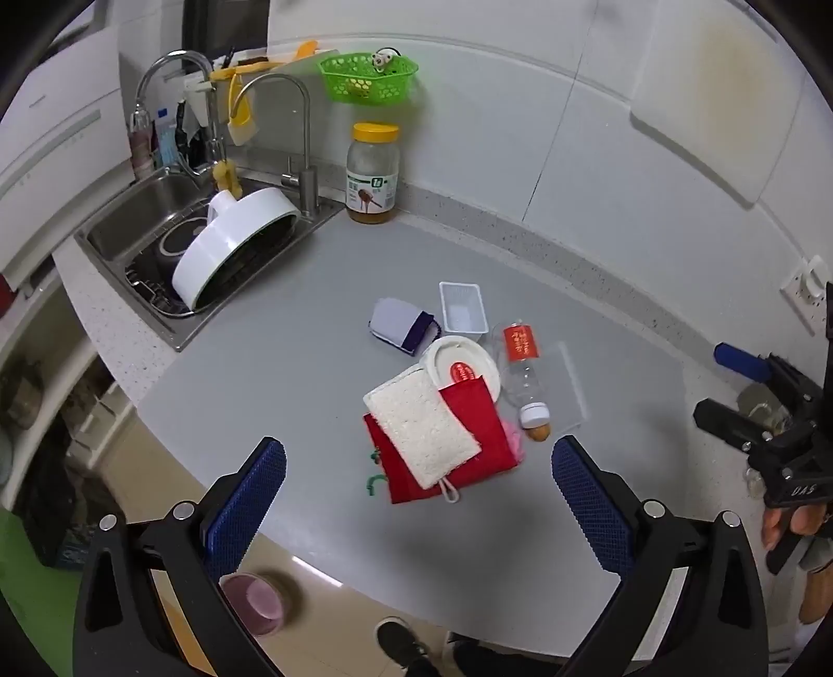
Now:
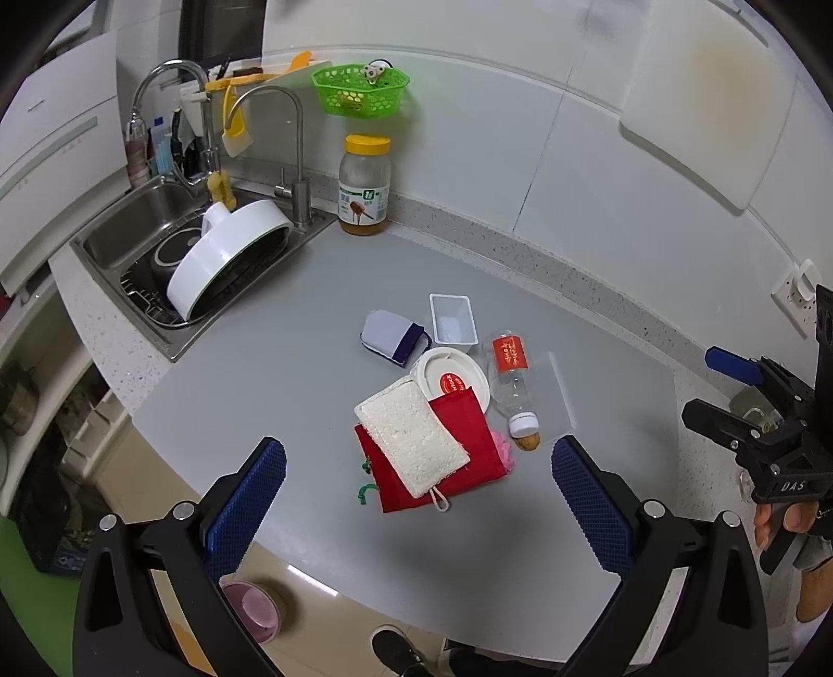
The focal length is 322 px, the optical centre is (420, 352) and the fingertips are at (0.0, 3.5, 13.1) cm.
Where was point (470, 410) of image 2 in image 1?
[480, 400]
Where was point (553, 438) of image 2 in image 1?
[556, 435]
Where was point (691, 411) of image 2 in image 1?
[703, 411]
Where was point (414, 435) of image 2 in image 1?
[424, 424]
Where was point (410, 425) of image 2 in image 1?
[420, 414]
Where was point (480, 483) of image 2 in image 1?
[490, 473]
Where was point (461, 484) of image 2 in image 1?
[471, 475]
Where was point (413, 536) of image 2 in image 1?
[420, 529]
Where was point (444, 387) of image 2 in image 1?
[454, 376]
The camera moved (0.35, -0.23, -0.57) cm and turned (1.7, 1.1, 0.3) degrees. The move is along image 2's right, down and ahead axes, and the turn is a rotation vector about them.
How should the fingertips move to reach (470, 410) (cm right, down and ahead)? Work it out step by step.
Match in image 1: (480, 400)
Lens distortion: small
Without the rotation = (480, 400) rotated by (-1.7, -1.1, -0.3) degrees = (474, 409)
Disparity in x = 474 - 470 = 4 px, too small to triangulate
Estimated depth: about 29.8 cm
Right of the camera: about 4.7 cm
Down from the camera: about 5.5 cm
From the fingertips = (right, down, depth) - fingertips = (4.7, 5.5, 29.8) - (0.0, 3.5, 13.1) = (4.7, 2.0, 16.7) cm
If I closed now, would that point be between the fingertips? no
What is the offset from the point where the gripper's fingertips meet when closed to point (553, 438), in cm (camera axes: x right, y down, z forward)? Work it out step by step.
Match in image 1: (556, 435)
Lens distortion: small
Without the rotation = (556, 435) rotated by (-1.7, -1.1, -0.3) degrees = (550, 444)
Disparity in y = 444 - 438 = 6 px, too small to triangulate
Estimated depth: about 34.0 cm
Right of the camera: about 15.3 cm
Down from the camera: about 9.9 cm
From the fingertips = (right, down, depth) - fingertips = (15.3, 9.9, 34.0) - (0.0, 3.5, 13.1) = (15.3, 6.4, 20.9) cm
If I closed now, would that point be between the fingertips? no
